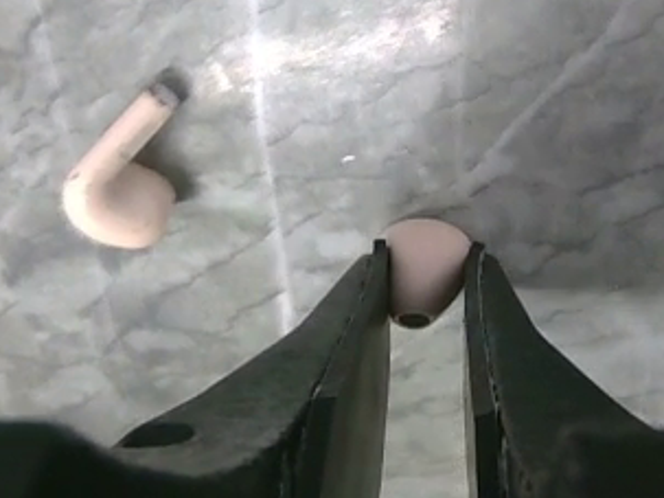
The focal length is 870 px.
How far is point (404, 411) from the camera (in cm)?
17.7
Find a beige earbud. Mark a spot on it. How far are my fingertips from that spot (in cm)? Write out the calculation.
Where the fingertips would meet: at (427, 271), depth: about 14.9 cm
Beige earbud: at (119, 200), depth: about 14.9 cm
Forward = object depth - fingertip depth = 14.9 - 14.9 = 0.0 cm
Right of the fingertips: about -5.3 cm
Down from the fingertips: about -1.2 cm
Straight-line distance = sqrt(forward^2 + right^2 + down^2) = sqrt(0.0^2 + (-5.3)^2 + (-1.2)^2) = 5.4 cm
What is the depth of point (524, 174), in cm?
14.0
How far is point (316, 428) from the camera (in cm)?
7.6
